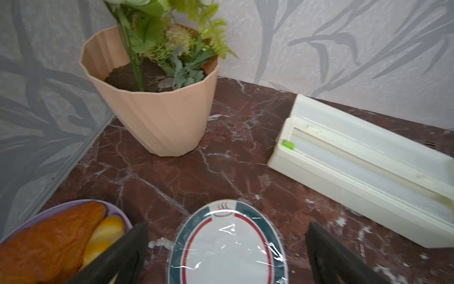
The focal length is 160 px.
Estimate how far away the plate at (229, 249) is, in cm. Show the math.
Actual span ~ 17.6 cm
Opposite edges: (175, 241), (280, 241)
Span in the image = 280 - 175 = 105 px
Distance = focal length * actual span / span in the image = 160 * 17.6 / 105 = 26.8 cm
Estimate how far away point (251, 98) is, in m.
0.496
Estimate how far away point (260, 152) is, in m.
0.389
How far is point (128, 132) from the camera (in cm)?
37.3
